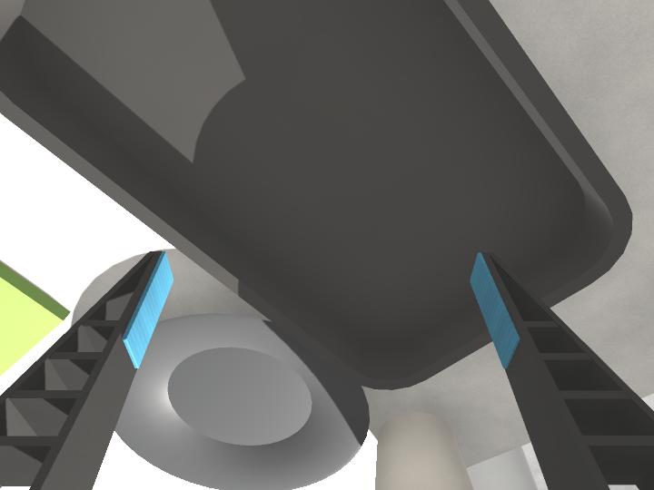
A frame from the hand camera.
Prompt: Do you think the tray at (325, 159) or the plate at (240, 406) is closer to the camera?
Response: tray

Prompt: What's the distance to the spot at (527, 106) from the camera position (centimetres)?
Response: 15.9

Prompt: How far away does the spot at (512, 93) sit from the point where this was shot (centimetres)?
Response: 16.7

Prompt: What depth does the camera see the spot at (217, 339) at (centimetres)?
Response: 22.9

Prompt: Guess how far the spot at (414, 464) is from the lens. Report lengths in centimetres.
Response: 23.5

